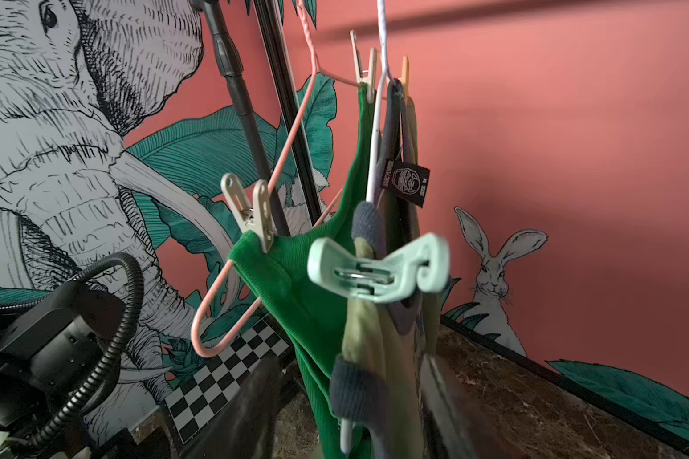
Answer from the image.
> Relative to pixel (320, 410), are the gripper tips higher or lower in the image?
higher
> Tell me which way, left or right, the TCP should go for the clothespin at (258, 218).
left
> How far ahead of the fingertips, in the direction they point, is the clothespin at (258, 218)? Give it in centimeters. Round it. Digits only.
10
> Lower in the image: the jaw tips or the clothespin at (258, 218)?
the jaw tips
